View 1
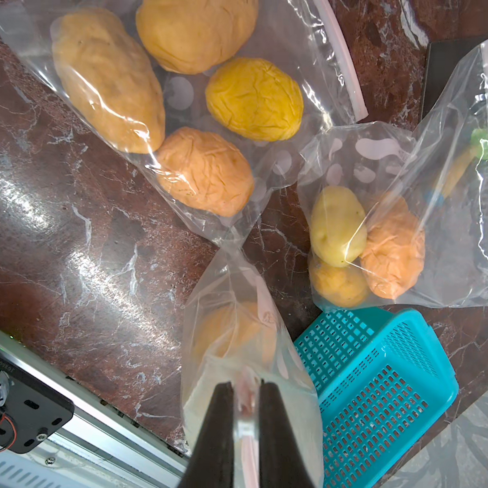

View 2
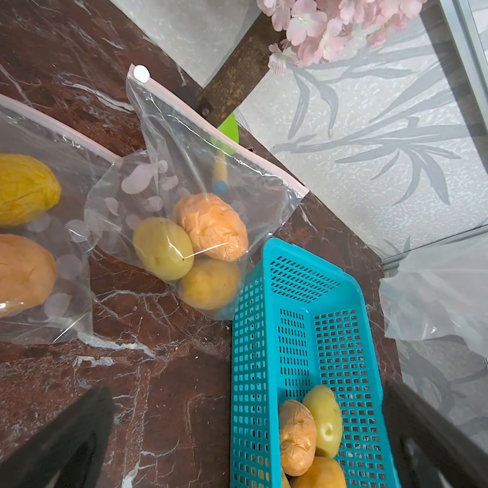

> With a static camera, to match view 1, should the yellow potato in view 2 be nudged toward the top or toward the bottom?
toward the top
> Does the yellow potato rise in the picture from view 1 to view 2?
no
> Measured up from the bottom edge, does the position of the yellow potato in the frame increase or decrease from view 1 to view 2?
decrease
